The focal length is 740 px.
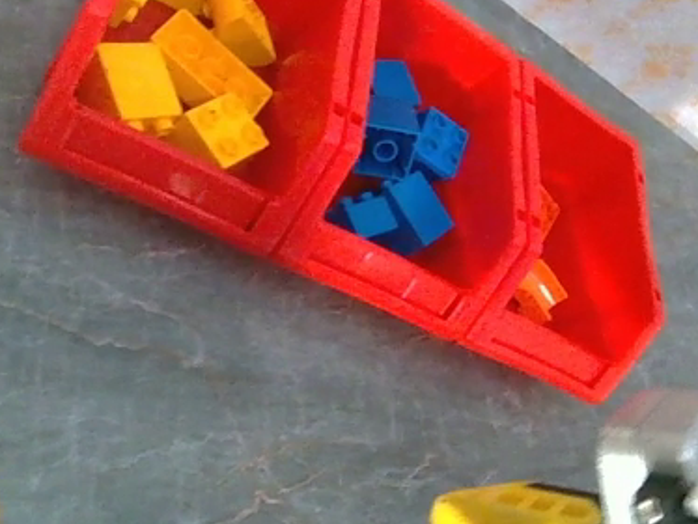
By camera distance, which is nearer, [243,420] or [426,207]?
[243,420]

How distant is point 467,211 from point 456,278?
4.3 centimetres

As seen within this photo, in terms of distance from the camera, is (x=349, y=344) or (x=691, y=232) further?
(x=691, y=232)

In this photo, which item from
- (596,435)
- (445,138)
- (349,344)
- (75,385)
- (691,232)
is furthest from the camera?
(691,232)

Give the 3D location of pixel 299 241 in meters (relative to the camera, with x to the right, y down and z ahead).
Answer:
(-0.023, -0.010, 0.345)

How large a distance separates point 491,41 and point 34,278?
293mm

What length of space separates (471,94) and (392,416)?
0.682ft

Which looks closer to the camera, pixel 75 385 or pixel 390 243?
pixel 75 385

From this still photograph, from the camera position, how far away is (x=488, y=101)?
1.474 feet

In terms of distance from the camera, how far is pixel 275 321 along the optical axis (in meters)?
0.370

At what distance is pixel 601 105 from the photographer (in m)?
0.682

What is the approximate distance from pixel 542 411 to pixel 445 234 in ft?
0.436

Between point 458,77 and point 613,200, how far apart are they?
14.0 cm

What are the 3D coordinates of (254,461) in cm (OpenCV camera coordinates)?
(-4.3, 9.0, 33.6)

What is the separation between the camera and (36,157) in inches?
11.66

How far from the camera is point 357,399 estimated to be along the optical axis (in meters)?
0.384

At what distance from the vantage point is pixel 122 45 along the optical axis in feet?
1.073

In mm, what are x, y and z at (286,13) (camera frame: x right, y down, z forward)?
(-37, -146, 423)

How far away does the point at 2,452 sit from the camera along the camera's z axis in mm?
275

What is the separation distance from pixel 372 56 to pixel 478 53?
108 mm

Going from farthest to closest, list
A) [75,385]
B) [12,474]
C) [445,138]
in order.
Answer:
[445,138], [75,385], [12,474]

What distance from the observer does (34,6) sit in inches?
13.62

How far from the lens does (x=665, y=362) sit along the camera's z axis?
1.901ft
